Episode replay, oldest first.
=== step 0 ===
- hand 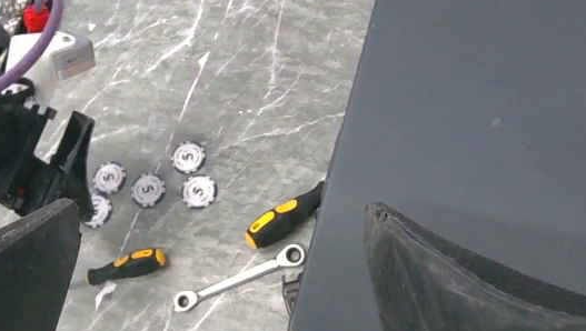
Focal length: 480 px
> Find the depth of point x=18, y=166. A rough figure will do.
Approx. 15 inches.
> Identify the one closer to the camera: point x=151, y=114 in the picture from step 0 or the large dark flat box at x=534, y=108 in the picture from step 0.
The large dark flat box at x=534, y=108 in the picture from step 0.
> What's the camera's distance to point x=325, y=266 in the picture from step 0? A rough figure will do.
Approx. 7 inches.
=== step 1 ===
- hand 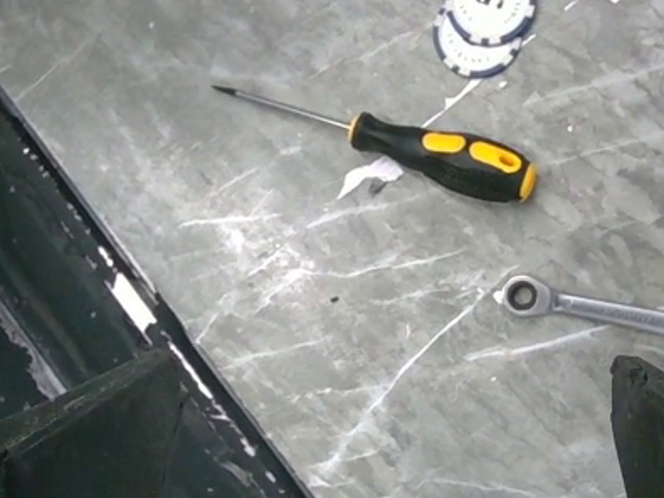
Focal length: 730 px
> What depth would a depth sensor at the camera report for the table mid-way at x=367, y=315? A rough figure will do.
Approx. 14 inches.
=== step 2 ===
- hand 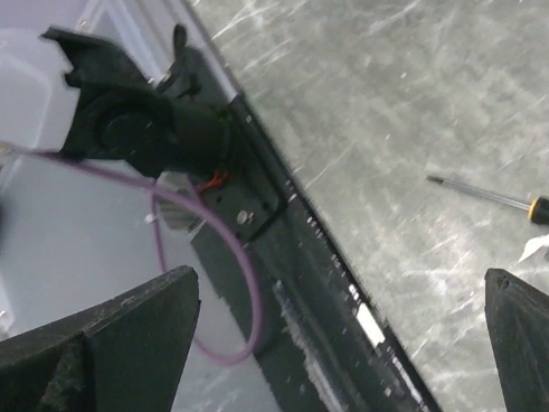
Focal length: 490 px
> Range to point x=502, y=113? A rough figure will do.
Approx. 11 inches.
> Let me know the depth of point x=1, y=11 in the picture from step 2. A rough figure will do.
Approx. 24 inches.
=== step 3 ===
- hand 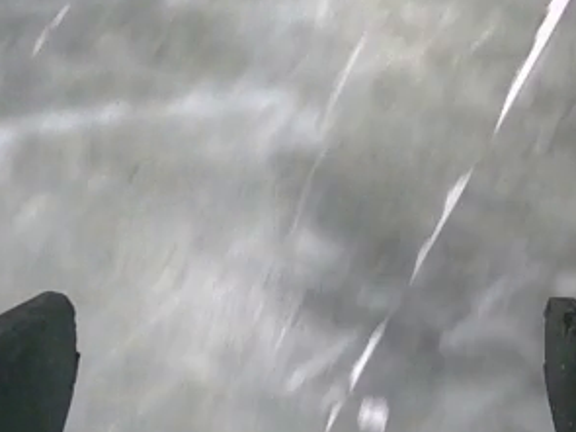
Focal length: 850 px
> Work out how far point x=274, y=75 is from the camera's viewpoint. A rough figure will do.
Approx. 8 inches.
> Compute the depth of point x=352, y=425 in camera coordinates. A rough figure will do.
Approx. 8 inches.
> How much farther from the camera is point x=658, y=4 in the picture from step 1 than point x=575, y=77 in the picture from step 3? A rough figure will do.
5 inches.
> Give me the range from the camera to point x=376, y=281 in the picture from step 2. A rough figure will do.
Approx. 14 inches.
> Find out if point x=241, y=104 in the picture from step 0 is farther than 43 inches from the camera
No.
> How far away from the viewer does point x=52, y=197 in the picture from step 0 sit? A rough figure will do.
Approx. 15 inches.
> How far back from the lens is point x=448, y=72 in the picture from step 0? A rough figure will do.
Approx. 8 inches.
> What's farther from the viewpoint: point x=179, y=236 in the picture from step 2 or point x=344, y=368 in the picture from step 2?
Point x=179, y=236 in the picture from step 2.
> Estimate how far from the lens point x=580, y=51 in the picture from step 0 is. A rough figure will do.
Approx. 8 inches.
